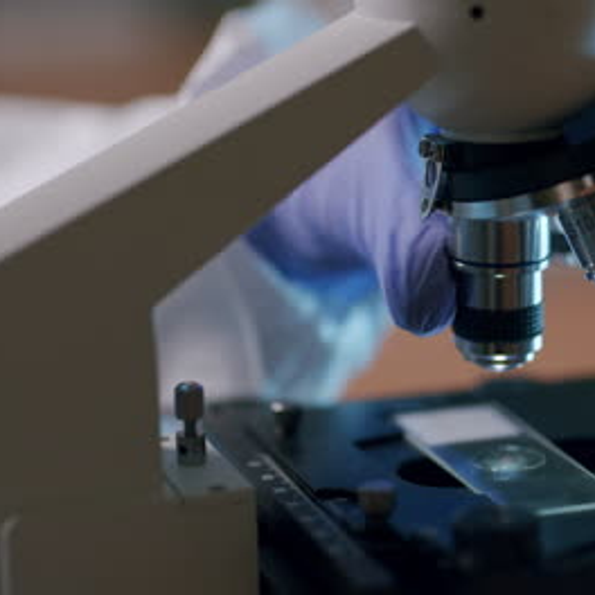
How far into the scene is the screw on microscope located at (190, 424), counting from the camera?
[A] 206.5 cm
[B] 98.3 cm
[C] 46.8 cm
C

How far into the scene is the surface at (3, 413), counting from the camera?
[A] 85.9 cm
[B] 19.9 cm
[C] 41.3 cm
C

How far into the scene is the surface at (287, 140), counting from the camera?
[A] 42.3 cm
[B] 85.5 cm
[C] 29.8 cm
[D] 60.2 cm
A

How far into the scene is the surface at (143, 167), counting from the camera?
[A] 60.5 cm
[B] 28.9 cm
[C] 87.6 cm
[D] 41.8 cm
D

